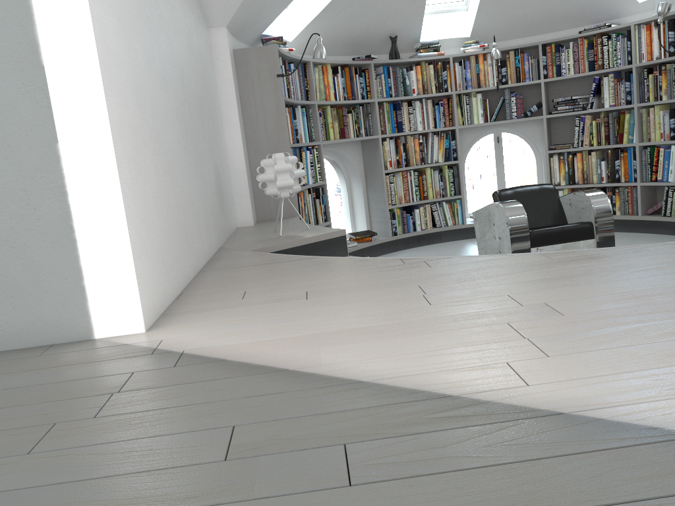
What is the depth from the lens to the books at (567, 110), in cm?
630.5
